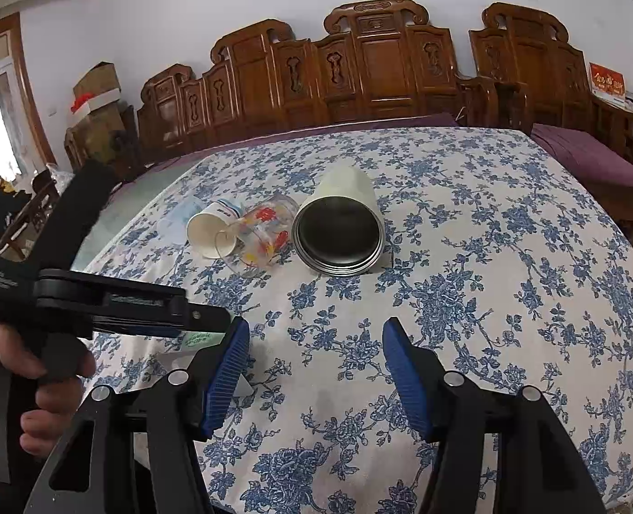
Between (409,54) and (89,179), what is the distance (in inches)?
55.14

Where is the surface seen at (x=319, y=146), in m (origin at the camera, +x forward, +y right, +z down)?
(0.656, 0.008, -0.274)

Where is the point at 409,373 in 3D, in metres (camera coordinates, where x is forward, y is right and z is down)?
(0.087, 0.032, 0.040)

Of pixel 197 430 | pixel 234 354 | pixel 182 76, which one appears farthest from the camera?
pixel 182 76

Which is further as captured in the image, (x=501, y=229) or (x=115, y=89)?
(x=115, y=89)

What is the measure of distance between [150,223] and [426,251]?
21.52 inches

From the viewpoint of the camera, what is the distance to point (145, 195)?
742 mm

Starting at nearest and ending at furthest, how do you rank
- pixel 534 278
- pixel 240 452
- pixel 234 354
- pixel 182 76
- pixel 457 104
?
pixel 234 354
pixel 240 452
pixel 534 278
pixel 457 104
pixel 182 76

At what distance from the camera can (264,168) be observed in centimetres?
61.4

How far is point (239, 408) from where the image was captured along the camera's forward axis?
0.646ft

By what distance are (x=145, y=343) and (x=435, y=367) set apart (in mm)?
306

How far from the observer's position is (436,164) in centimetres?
46.1

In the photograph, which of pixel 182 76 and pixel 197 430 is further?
pixel 182 76

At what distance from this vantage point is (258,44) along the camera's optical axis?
3.847ft

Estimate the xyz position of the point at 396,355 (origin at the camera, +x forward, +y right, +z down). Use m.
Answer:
(0.102, 0.031, 0.039)

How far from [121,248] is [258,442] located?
1.636ft

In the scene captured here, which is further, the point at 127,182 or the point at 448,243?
the point at 127,182

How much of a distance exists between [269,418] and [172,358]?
0.420 ft

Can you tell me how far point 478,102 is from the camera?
0.710 m

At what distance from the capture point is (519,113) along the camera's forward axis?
619 millimetres

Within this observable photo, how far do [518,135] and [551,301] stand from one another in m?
0.575

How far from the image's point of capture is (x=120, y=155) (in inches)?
59.69

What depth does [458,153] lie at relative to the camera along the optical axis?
0.485m
